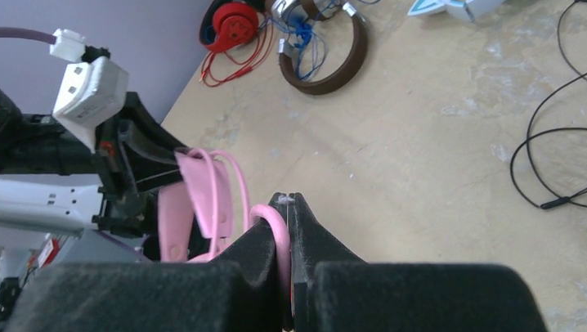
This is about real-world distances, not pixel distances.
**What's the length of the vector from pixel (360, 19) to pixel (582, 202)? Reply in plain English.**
From pixel (360, 19) to pixel (582, 202) it is 14.2 in.

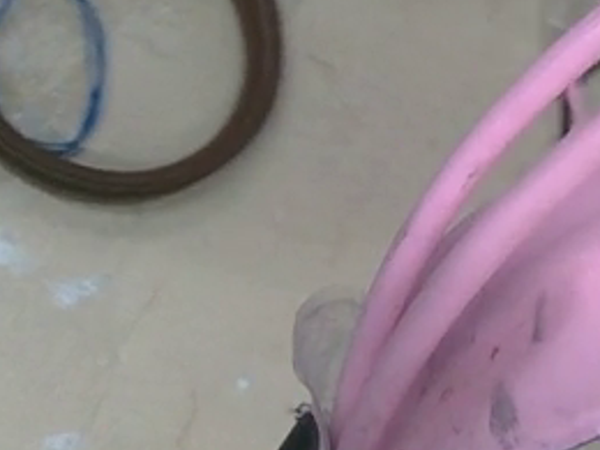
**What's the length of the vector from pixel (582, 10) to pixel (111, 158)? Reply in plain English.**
From pixel (582, 10) to pixel (111, 158) it is 10.8 in.

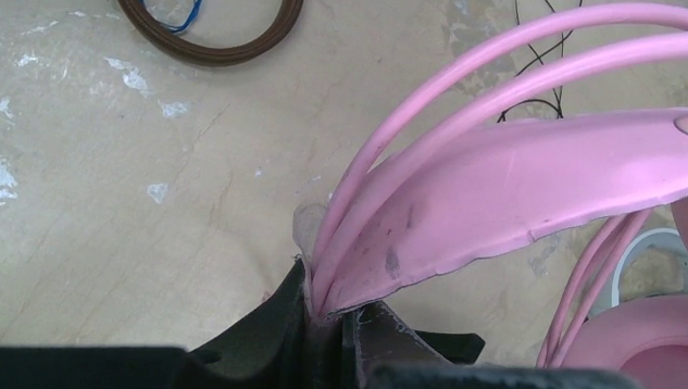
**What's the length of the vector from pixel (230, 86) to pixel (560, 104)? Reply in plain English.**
From pixel (230, 86) to pixel (560, 104) it is 14.4 in.

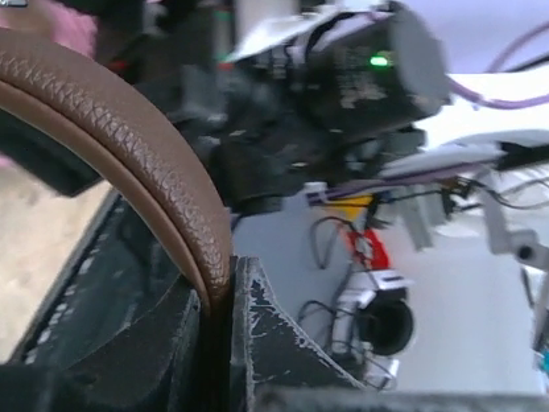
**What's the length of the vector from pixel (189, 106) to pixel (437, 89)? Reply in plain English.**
From pixel (189, 106) to pixel (437, 89) it is 5.3 in.

